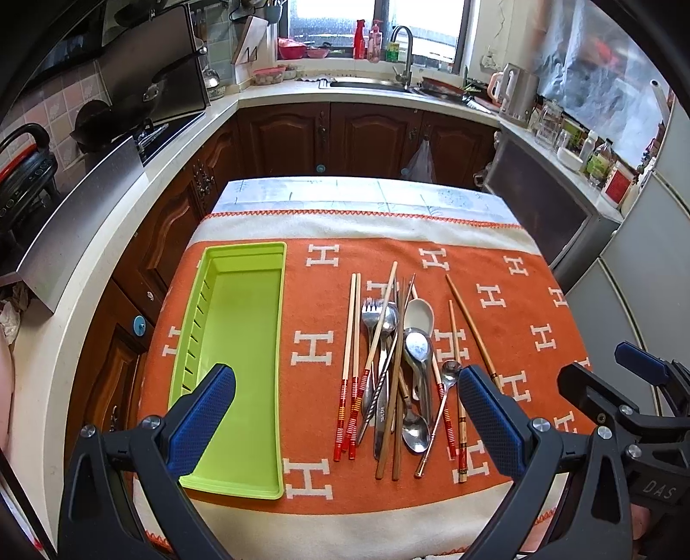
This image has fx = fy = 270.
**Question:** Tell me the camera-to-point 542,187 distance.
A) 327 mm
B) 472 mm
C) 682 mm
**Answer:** C) 682 mm

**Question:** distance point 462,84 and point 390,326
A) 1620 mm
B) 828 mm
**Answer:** A) 1620 mm

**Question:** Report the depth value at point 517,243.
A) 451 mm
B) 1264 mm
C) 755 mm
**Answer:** A) 451 mm

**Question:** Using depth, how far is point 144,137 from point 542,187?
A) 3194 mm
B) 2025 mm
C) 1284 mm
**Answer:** C) 1284 mm

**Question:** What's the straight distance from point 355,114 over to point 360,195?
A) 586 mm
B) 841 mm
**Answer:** A) 586 mm

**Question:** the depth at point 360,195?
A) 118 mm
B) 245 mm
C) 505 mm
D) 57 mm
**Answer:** C) 505 mm

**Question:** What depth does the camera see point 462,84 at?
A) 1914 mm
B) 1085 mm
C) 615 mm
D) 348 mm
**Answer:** B) 1085 mm

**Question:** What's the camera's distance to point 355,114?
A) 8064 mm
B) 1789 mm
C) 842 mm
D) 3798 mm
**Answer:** C) 842 mm

